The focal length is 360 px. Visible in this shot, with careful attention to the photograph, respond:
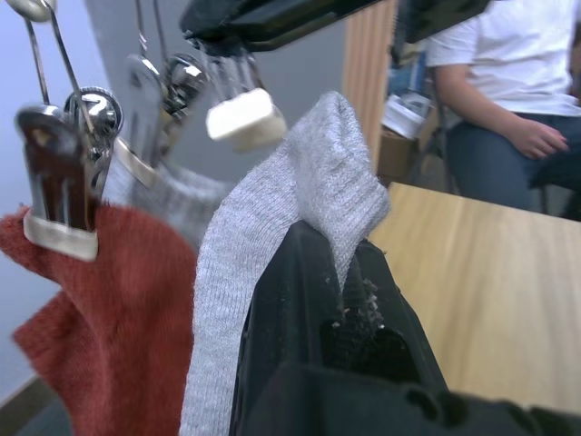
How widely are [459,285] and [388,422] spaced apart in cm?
32.4

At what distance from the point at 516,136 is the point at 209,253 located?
3.264 feet

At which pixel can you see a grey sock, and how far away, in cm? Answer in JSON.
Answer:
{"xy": [273, 236], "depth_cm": 9.8}

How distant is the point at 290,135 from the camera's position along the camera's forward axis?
0.355ft

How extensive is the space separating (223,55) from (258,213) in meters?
0.054

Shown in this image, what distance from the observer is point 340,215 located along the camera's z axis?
78 millimetres

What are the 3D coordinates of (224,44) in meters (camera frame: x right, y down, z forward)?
(-0.021, -0.056, 0.113)

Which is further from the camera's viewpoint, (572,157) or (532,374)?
(572,157)

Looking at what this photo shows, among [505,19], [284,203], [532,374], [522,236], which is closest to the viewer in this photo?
[284,203]

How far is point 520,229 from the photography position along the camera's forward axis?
1.196 feet

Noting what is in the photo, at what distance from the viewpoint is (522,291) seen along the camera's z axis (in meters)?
0.309

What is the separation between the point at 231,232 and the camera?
0.103 meters

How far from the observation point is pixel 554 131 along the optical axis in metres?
0.846

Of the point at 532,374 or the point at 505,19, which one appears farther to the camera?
the point at 505,19

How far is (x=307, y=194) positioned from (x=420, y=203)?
38.4 centimetres

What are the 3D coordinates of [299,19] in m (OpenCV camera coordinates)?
(0.003, -0.060, 0.108)

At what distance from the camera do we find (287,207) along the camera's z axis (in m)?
0.098

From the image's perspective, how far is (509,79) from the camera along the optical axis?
940mm
